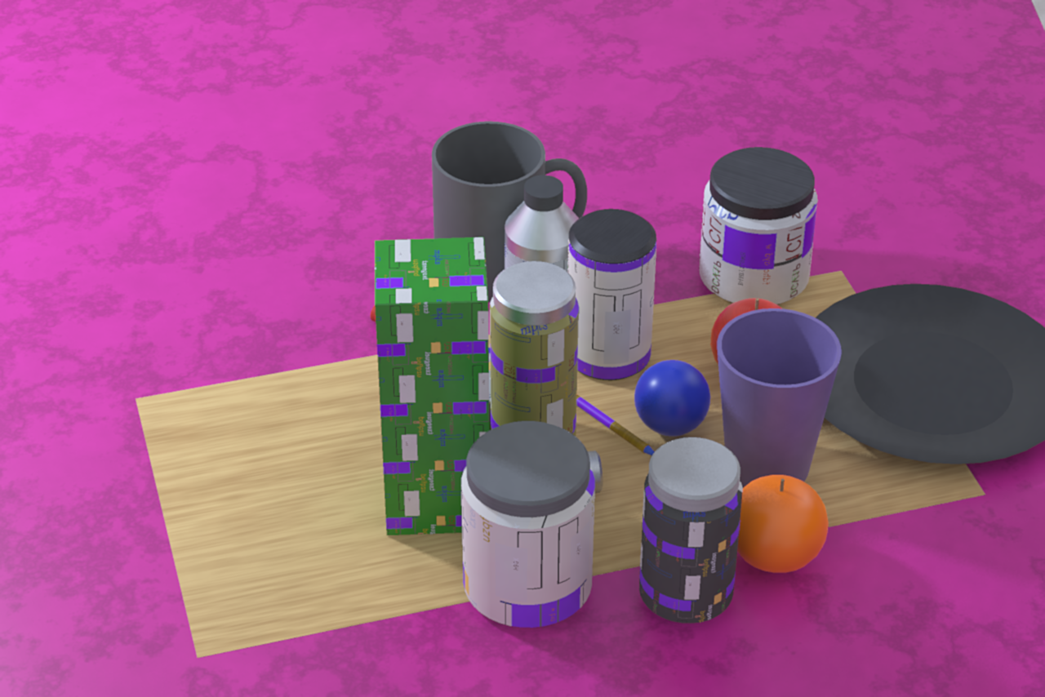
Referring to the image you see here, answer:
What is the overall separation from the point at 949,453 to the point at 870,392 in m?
0.092

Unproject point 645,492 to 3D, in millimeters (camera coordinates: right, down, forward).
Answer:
(82, 96, 1504)

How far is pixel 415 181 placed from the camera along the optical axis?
1.948 m

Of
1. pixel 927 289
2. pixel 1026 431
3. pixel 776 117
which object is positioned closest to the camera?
pixel 1026 431

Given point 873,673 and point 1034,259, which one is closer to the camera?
point 873,673

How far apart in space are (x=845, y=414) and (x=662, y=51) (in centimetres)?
53.6

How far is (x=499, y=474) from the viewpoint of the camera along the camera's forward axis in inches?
58.70

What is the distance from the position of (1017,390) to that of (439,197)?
0.472m

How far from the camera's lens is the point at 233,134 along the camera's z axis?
2.003m

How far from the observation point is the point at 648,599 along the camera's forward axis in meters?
1.550

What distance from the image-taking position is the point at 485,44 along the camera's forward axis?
2.117 meters

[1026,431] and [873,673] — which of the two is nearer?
[873,673]

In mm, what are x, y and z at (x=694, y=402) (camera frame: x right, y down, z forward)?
(126, 40, 1664)

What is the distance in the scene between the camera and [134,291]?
1831 mm

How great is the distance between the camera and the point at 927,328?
5.868 ft

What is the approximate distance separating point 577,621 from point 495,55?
2.356ft

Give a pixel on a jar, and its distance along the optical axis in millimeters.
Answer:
(527, 524), 1480 millimeters

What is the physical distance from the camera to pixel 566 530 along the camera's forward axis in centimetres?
149.1
